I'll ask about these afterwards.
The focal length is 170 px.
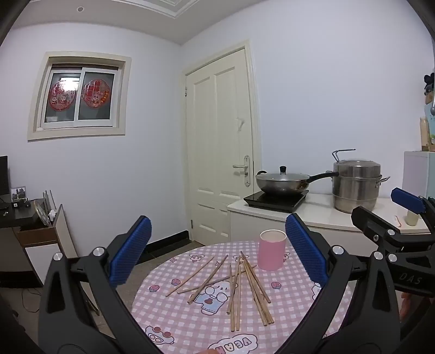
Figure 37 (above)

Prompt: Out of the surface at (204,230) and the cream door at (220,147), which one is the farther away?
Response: the surface at (204,230)

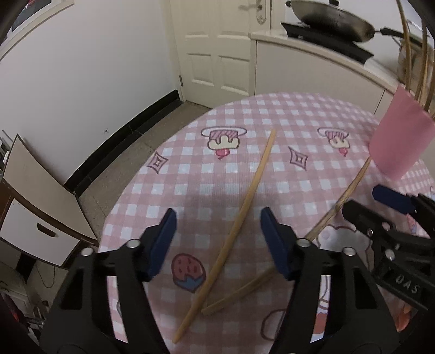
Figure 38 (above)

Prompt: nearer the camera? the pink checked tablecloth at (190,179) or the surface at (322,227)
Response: the surface at (322,227)

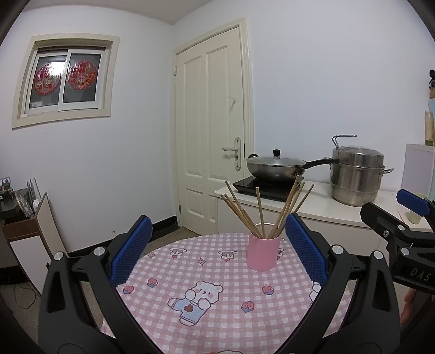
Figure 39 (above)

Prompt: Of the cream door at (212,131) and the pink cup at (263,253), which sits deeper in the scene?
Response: the cream door

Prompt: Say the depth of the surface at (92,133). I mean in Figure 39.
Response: 1.15 m

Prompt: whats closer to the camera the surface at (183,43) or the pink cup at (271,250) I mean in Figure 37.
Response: the pink cup at (271,250)

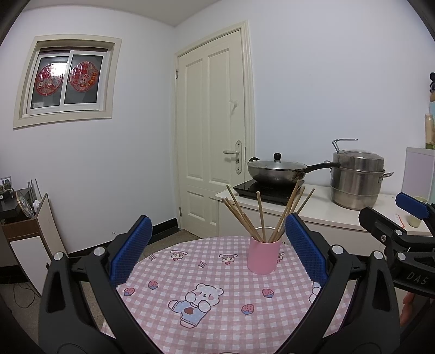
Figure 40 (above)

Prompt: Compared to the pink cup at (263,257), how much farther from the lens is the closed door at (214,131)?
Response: 1.04 m

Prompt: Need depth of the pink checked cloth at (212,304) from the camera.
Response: 0.27 m

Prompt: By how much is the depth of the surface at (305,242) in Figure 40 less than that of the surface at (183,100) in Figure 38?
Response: 1.48 m

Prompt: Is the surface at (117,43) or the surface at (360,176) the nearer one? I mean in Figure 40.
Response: the surface at (360,176)

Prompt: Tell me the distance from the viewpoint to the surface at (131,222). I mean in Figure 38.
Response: 0.14 m

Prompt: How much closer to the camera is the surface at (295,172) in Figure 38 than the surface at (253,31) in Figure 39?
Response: 0.83 m

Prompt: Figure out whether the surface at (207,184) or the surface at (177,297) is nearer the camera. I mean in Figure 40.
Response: the surface at (177,297)

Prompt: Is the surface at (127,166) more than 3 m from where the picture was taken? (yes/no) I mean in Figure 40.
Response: no

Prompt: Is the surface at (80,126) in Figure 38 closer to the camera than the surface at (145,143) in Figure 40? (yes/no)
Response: yes

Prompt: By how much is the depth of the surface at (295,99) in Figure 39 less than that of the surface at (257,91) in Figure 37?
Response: 0.29 m

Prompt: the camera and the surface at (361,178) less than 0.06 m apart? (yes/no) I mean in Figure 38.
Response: no

